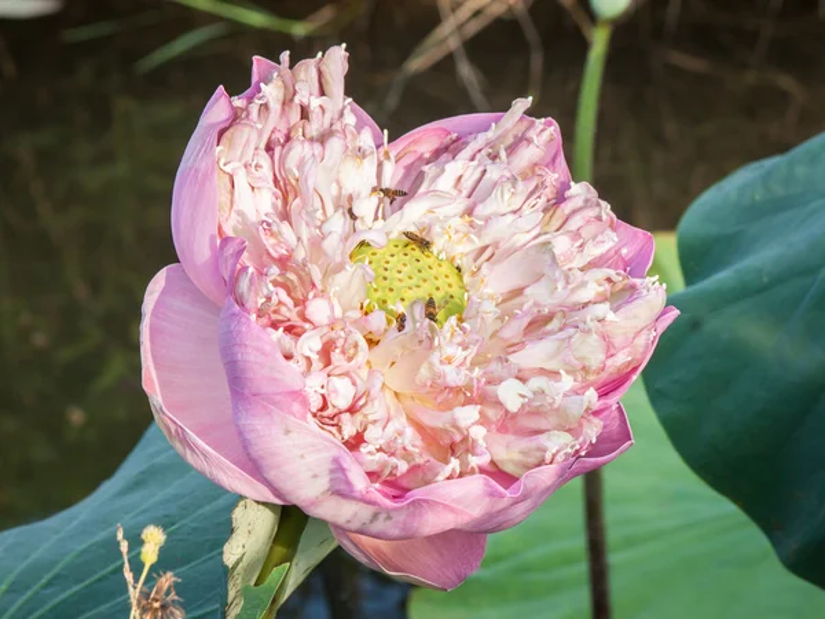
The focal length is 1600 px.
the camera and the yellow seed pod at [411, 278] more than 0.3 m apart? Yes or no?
Yes
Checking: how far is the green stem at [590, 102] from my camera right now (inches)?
Approximately 26.8 in
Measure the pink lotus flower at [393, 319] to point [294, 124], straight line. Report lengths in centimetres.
Approximately 6.7 cm
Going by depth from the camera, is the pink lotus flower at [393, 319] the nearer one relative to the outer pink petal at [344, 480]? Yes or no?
No
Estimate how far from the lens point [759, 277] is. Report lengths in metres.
Approximately 0.650 m
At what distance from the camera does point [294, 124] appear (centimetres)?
Approximately 49.0 cm
